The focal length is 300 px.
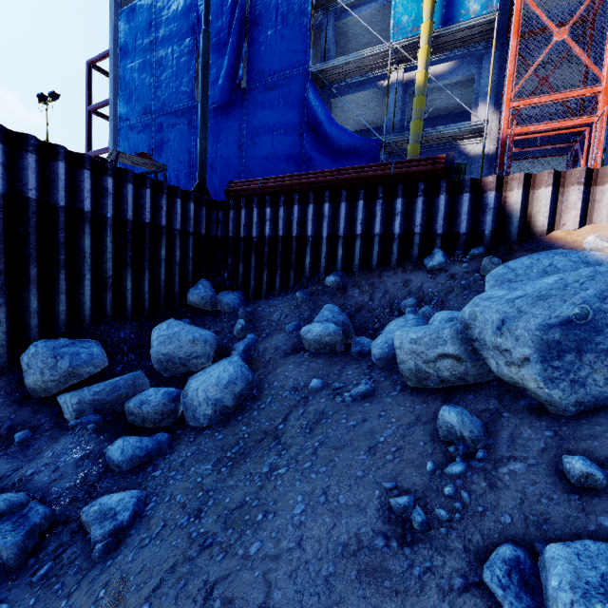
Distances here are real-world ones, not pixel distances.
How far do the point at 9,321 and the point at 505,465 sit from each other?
824 centimetres

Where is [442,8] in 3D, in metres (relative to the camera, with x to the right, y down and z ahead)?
(5.63, -12.05, 12.38)

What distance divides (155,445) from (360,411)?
10.5ft

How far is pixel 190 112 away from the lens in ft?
62.9

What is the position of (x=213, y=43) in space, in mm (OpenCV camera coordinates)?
(-5279, -15173, 17688)

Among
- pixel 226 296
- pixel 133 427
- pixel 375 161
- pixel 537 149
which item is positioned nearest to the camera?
pixel 133 427

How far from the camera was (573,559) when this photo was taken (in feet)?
4.93

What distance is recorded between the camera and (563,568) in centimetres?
146

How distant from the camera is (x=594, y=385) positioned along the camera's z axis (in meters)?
2.36

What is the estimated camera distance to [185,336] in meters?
6.38

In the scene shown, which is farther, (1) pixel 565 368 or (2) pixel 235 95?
(2) pixel 235 95

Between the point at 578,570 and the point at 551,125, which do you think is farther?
the point at 551,125

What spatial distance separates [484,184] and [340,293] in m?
4.10

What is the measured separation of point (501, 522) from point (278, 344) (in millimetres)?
4895

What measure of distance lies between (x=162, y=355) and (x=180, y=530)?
407 centimetres

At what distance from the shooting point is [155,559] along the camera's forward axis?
2775 millimetres

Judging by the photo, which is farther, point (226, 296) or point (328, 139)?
point (328, 139)

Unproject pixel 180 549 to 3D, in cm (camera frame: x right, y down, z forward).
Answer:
(-111, 222, 275)

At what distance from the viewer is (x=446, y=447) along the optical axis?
259 cm

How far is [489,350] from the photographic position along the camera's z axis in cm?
284

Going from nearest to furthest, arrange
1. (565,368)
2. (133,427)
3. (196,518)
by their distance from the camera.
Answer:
(565,368), (196,518), (133,427)

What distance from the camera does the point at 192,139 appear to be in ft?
63.0

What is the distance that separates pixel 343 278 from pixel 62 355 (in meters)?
6.38
